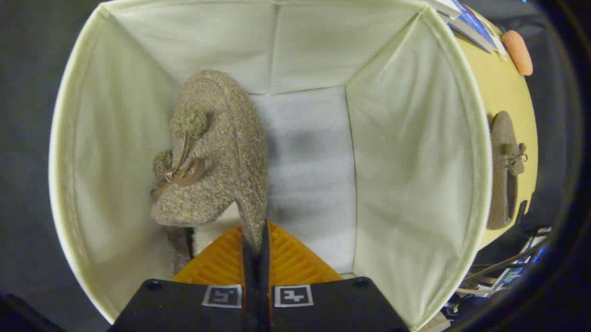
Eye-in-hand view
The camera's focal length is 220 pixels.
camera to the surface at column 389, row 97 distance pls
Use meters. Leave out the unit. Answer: 0.154
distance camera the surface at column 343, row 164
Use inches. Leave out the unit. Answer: 8.4
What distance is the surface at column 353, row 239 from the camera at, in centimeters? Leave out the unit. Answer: 21.3
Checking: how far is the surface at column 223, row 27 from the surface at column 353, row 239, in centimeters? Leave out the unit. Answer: 23.3
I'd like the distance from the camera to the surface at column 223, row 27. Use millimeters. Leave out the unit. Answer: 99
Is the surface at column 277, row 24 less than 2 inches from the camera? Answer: No
